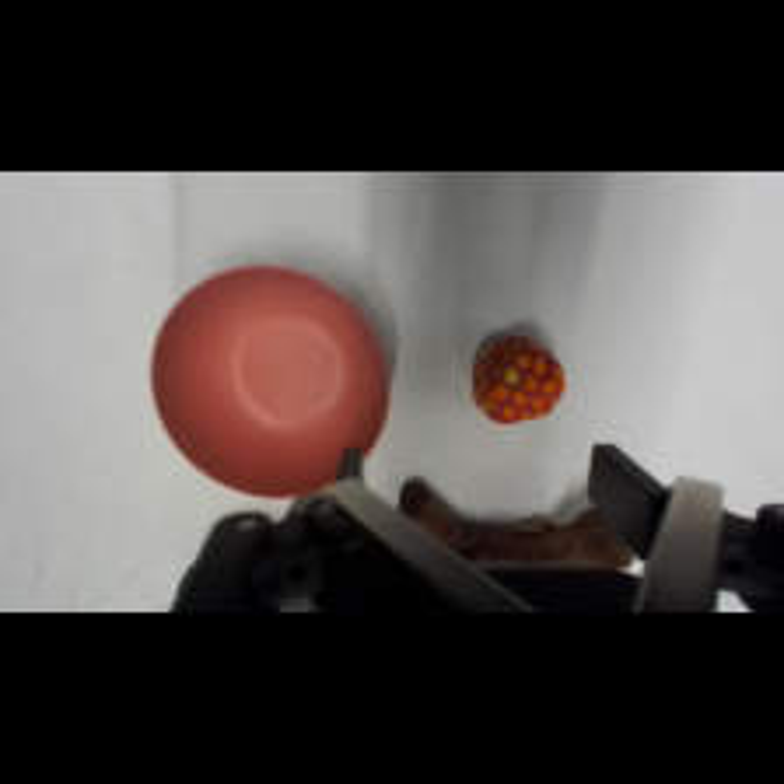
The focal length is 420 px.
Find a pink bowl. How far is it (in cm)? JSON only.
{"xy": [267, 379], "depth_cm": 36.0}
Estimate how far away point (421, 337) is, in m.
0.350
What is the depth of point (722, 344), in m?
0.344
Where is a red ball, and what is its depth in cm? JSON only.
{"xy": [519, 379], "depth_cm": 29.9}
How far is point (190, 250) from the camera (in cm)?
33.8
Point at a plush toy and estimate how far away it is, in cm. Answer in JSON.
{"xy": [509, 533], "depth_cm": 38.8}
